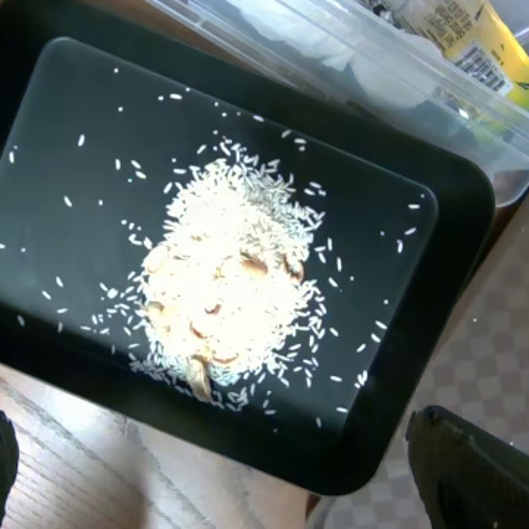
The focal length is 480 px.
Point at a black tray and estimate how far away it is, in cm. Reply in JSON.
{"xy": [72, 65], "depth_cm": 27.5}
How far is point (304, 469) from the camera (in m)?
0.267
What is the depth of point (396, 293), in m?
0.279
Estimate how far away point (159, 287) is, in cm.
27.9
